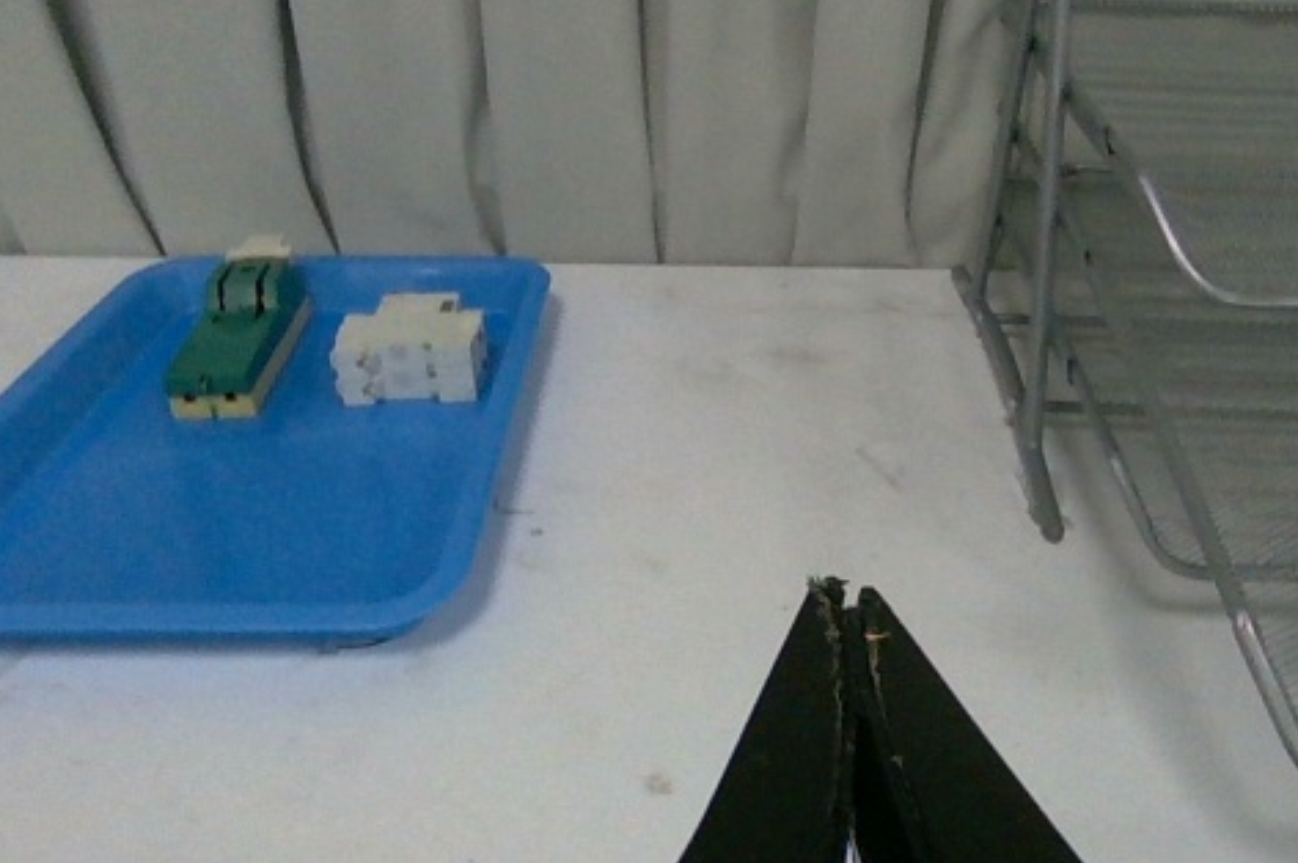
Would the green block located at 232,342 mostly fit inside a crop of the image's right half?
=> no
If the green block located at 232,342 gets towed away from the middle of the image, which side goes last, left or right?
=> right
